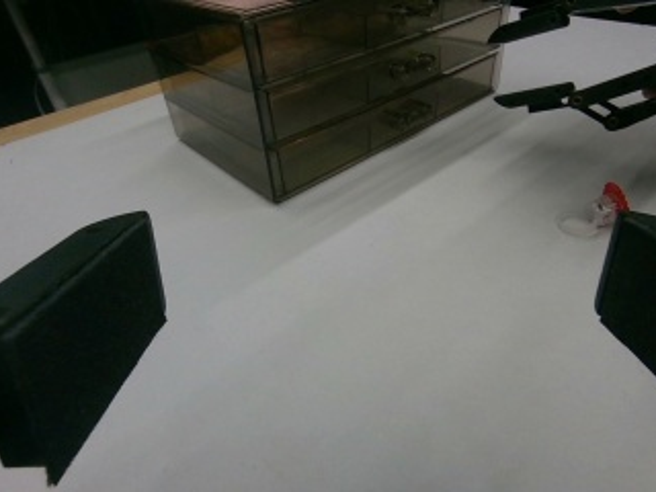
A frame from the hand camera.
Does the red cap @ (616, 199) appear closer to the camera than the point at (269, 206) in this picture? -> yes
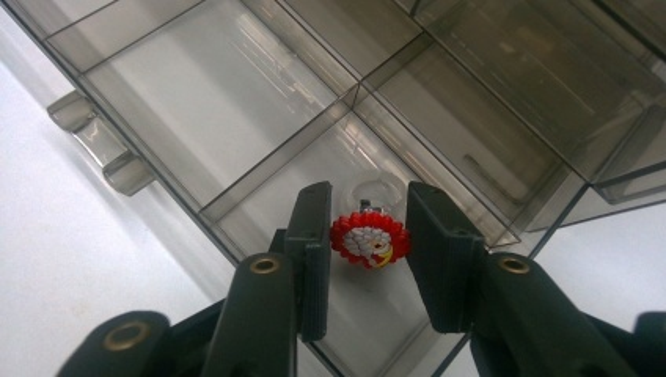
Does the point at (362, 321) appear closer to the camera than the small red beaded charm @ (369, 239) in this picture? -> no
